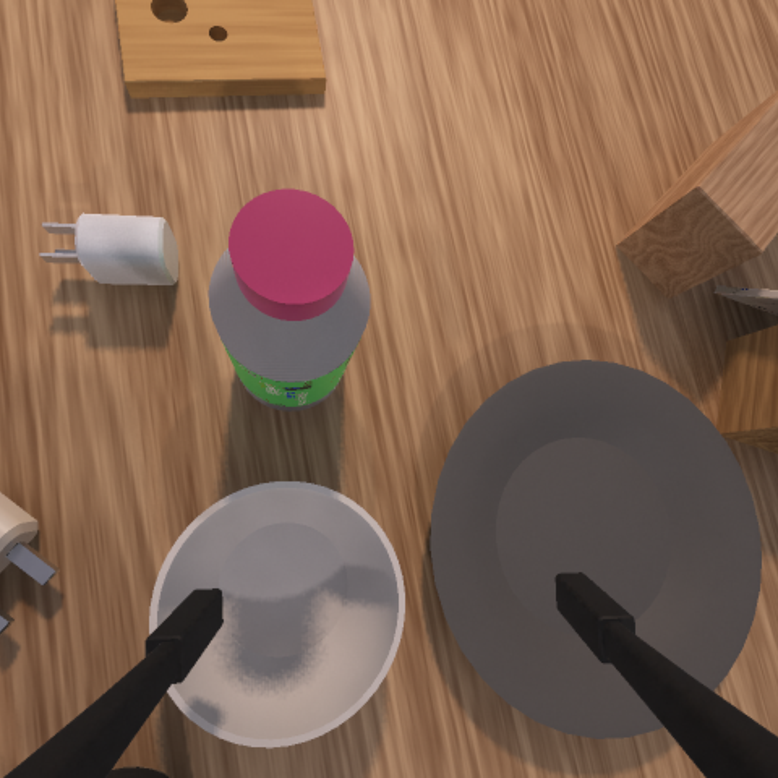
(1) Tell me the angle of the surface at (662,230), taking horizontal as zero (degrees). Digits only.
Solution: 90
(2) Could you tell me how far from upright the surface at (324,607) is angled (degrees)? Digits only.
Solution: 90
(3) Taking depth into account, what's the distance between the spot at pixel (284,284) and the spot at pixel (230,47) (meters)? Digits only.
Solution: 0.196
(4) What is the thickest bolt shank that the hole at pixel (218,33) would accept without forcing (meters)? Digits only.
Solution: 0.009
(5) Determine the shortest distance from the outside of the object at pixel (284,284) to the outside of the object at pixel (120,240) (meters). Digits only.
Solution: 0.035
